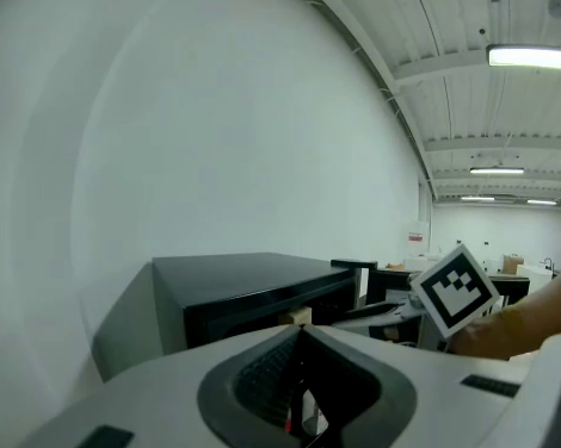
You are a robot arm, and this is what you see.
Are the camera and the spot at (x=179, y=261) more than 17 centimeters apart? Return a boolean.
True
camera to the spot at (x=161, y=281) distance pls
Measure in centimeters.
About 23.7 centimeters.
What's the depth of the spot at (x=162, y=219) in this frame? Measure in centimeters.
About 42.2 centimeters.
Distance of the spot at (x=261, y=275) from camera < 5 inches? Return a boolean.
False
